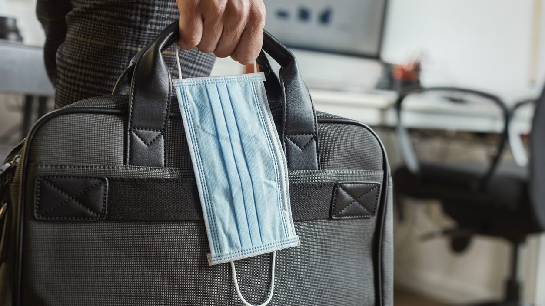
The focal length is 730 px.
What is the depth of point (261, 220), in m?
0.85
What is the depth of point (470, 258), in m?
2.38
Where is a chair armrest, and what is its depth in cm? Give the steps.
Pixel: (409, 144)
Endpoints: (396, 130), (508, 126)
Size in the image = sqrt((508 - 396)^2 + (130 - 126)^2) = 112 px
Actual size: about 27.0 cm
Distance = focal length * actual size / size in the image = 730 * 27.0 / 112 = 176.0 cm
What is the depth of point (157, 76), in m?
0.80
